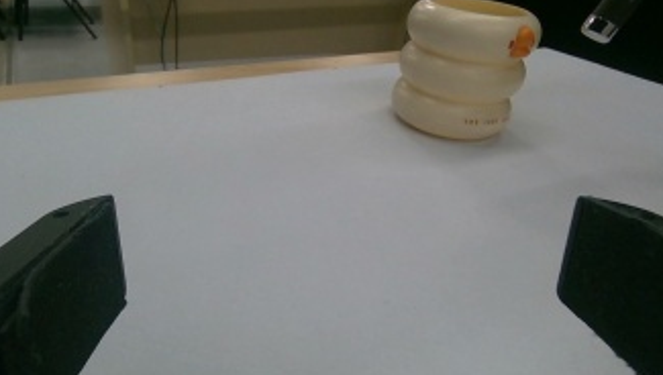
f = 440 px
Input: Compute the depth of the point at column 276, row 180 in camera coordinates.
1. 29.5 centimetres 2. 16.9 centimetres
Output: 1
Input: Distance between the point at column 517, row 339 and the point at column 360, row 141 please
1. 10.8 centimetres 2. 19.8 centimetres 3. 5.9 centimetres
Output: 2
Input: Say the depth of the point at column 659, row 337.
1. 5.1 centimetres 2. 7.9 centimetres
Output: 2
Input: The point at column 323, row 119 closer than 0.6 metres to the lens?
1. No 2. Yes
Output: 2
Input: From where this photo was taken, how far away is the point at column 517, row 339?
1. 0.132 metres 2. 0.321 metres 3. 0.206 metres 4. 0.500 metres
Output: 3
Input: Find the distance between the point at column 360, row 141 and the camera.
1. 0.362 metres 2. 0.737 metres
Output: 1
